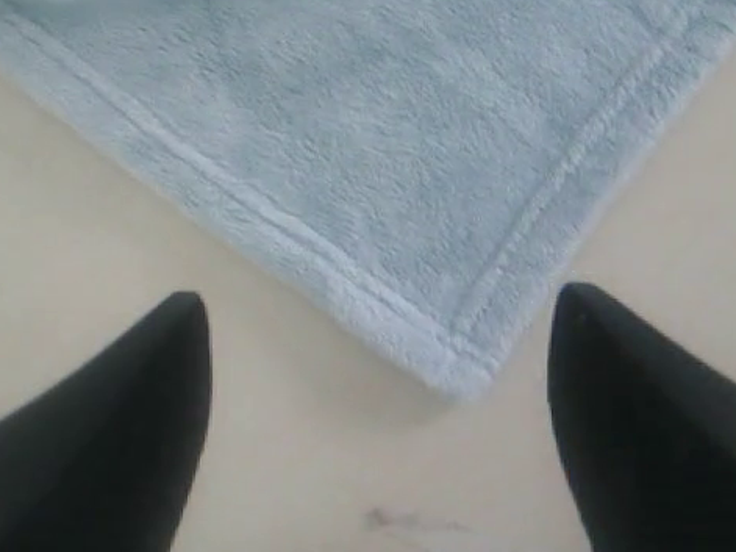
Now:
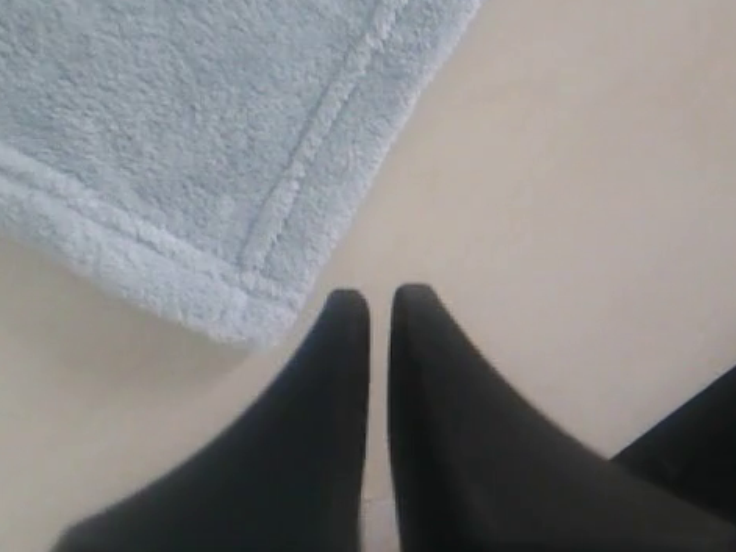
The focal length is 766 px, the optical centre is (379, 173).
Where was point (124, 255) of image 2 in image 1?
[369, 309]
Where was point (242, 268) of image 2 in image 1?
[453, 332]
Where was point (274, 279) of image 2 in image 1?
[476, 344]
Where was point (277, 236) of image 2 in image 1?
[482, 310]
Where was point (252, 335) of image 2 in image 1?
[457, 387]
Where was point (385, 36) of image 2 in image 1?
[577, 163]
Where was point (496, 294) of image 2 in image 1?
hidden
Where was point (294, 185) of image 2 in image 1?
[498, 271]
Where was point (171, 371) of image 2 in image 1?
[389, 411]
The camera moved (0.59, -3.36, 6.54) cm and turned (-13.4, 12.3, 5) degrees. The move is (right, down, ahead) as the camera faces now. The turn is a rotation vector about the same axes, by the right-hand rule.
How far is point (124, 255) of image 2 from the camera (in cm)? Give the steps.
Match in image 1: (369, 309)
Lens distortion: small
Corrected for the turn = (369, 309) rotated by (13.4, -12.3, -5) degrees = (207, 137)
Parallax in y = 137 - 255 = -118 px
Pixels from centre = 137 - 173 = -36 px
Depth = (focal length * move down - pixels from centre * move ahead) / parallax = (766 * (-3.36) - (-36) * 6.54) / (-118) = (-2573.76 - (-235.44)) / (-118) = -2338.32 / (-118) = 19.8 cm
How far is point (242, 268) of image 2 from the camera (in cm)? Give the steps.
Match in image 1: (453, 332)
Lens distortion: small
Corrected for the turn = (453, 332) rotated by (13.4, -12.3, -5) degrees = (293, 151)
Parallax in y = 151 - 268 = -117 px
Pixels from centre = 151 - 173 = -22 px
Depth = (focal length * move down - pixels from centre * move ahead) / parallax = (766 * (-3.36) - (-22) * 6.54) / (-117) = (-2573.76 - (-143.88)) / (-117) = -2429.88 / (-117) = 20.8 cm
